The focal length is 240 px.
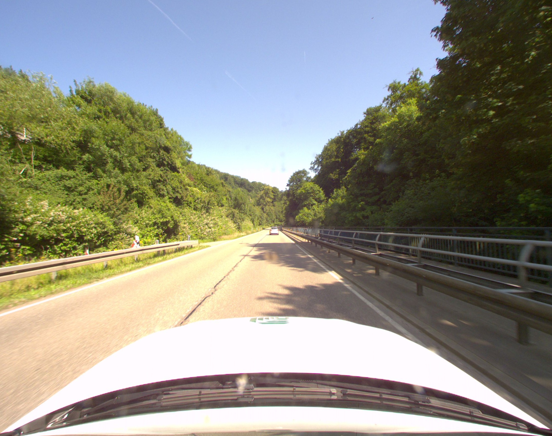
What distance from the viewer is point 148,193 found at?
22.8m

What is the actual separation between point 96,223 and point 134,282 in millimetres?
10927

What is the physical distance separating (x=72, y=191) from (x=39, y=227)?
810cm

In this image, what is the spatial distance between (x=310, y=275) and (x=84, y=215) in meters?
14.4

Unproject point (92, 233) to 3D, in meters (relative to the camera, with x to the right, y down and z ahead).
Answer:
(-10.54, 0.90, 13.47)

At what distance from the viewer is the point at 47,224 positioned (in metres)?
11.6

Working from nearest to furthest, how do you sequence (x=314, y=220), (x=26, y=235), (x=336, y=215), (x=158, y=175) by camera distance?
(x=26, y=235) < (x=158, y=175) < (x=336, y=215) < (x=314, y=220)

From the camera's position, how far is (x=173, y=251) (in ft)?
44.5

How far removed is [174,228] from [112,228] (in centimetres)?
806

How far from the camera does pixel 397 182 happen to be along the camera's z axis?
32324 mm

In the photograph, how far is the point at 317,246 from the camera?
49.2ft

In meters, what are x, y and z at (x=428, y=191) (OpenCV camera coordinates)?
(11.02, -1.89, 18.10)

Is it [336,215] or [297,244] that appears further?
[336,215]

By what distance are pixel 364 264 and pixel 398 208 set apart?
17767mm

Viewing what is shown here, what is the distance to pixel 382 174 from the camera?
3920 cm

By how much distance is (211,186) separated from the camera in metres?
42.0

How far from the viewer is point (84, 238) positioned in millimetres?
13788

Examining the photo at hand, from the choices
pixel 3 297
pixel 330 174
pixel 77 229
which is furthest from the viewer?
pixel 330 174

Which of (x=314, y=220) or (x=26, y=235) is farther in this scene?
(x=314, y=220)

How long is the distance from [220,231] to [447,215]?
22520 mm

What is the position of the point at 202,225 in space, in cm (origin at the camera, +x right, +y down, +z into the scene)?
(-896, 88, 2902)

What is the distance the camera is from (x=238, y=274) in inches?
263
